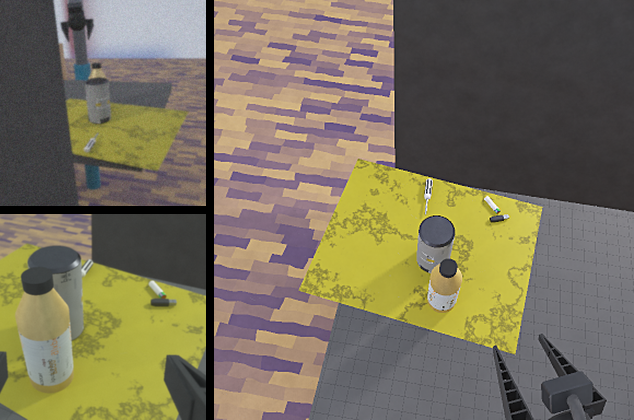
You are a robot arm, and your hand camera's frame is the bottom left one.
Query: You're trying to reach the can. Move left or right?
Result: Left
Query: gripper has to go left to reach the battery? Answer yes or no.
Result: No
Query: Exercise: find the lateral displacement from the fingertips to the plug. [mm] Roughly is fine.
Result: Right 119 mm
Query: Is the bottle sitting left or right of the fingertips?
Result: Left
